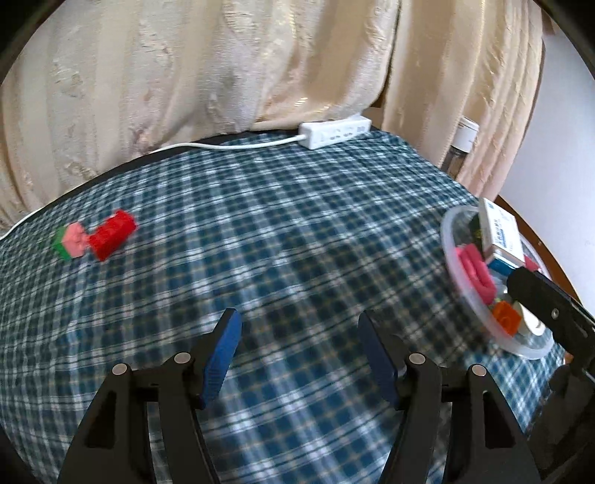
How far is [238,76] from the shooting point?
26.2cm

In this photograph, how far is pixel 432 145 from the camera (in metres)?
0.48

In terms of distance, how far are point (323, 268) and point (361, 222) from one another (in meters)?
0.08

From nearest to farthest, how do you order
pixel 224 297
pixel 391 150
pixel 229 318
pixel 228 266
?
pixel 229 318
pixel 224 297
pixel 228 266
pixel 391 150

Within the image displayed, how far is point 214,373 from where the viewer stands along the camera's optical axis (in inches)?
3.01

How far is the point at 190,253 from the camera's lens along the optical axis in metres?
0.21

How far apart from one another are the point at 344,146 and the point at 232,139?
0.21 m

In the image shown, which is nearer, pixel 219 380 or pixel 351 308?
pixel 219 380

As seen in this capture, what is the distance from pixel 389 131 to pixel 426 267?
18.43 inches

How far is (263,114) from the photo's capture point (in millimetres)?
372

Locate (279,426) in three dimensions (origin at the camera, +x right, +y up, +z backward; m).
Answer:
(-0.012, -0.114, -0.118)

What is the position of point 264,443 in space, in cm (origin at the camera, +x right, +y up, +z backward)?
(-2.2, -12.3, -10.9)

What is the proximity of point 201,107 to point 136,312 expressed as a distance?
13.04 inches

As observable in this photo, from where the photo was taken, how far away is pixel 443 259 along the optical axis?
22.3 centimetres

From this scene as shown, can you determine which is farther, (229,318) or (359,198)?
(359,198)

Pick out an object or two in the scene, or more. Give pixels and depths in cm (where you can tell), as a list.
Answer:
- orange block (506, 317)
- white power strip (335, 130): 37.8 cm
- blue checked cloth (260, 231): 23.2 cm
- clear plastic bowl (452, 261)

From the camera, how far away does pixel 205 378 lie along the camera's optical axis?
0.07 meters

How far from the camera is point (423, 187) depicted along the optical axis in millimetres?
328
